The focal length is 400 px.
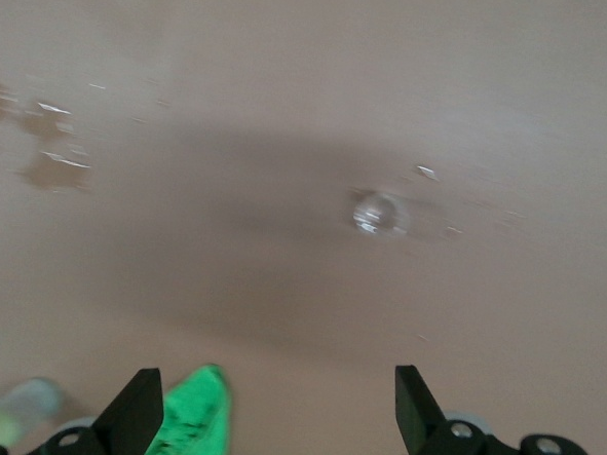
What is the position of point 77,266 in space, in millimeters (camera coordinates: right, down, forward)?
(-364, 63, 638)

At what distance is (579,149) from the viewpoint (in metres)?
0.437

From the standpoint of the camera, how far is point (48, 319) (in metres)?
0.677

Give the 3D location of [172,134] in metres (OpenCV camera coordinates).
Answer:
(-0.182, -0.129, 0.551)

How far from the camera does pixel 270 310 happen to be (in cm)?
57.1

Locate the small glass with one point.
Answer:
(378, 214)

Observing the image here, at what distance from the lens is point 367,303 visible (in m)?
0.535

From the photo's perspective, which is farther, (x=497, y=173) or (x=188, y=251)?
(x=188, y=251)

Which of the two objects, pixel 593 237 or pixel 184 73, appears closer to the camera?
pixel 593 237

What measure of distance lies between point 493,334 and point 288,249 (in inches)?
11.32

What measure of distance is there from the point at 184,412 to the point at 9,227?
16.46 inches

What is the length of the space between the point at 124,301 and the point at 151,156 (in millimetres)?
237

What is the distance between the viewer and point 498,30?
0.432m

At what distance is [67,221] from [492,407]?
67.9 cm

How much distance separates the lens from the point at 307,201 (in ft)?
1.722

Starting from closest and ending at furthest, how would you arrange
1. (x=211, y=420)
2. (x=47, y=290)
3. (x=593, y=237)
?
1. (x=593, y=237)
2. (x=211, y=420)
3. (x=47, y=290)

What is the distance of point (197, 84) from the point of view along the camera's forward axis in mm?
527

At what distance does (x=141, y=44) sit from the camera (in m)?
0.534
